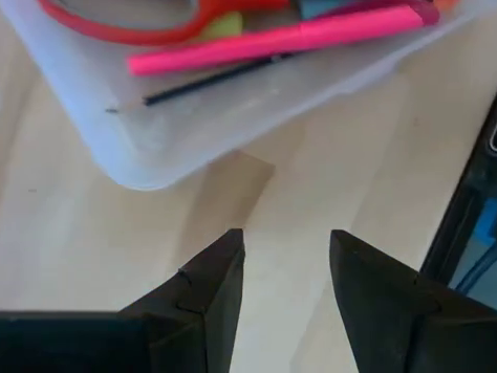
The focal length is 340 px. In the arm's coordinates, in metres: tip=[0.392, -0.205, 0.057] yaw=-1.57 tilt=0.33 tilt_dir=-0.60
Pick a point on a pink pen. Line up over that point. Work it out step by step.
Pink pen: at (280, 37)
Spot straight below the gripper: (257, 215)
Error right in the image ≈ 0.004 m
Error up in the image ≈ 0.077 m
Image right, in the arm's axes = (cos(yaw), sin(yaw)) = (cos(-1.57), sin(-1.57)) = (0.001, -1.000)
Image up, in the arm's axes = (-sin(yaw), cos(yaw)) = (1.000, 0.001)
Move = error right * image right + error up * image up = 0.004 * (0.001, -1.000) + 0.077 * (1.000, 0.001) = (0.077, -0.004) m
New position = tip + move = (0.392, -0.205) + (0.077, -0.004) = (0.469, -0.209) m
Length of the move = sqrt(0.077^2 + (-0.004)^2) = 0.077 m
Lined up before moving (within 0.02 m)? 0.077 >= 0.02, so no
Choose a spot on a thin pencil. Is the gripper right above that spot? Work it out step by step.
Thin pencil: at (208, 82)
Spot straight below the gripper: (257, 215)
Error right in the image ≈ -0.024 m
Error up in the image ≈ 0.064 m
Image right, in the arm's axes = (cos(yaw), sin(yaw)) = (cos(-1.57), sin(-1.57)) = (0.001, -1.000)
Image up, in the arm's axes = (-sin(yaw), cos(yaw)) = (1.000, 0.001)
Move = error right * image right + error up * image up = -0.024 * (0.001, -1.000) + 0.064 * (1.000, 0.001) = (0.064, 0.024) m
New position = tip + move = (0.392, -0.205) + (0.064, 0.024) = (0.456, -0.181) m
Length of the move = sqrt(0.064^2 + 0.024^2) = 0.068 m
Lined up (within 0.02 m)? 0.068 >= 0.02, so no
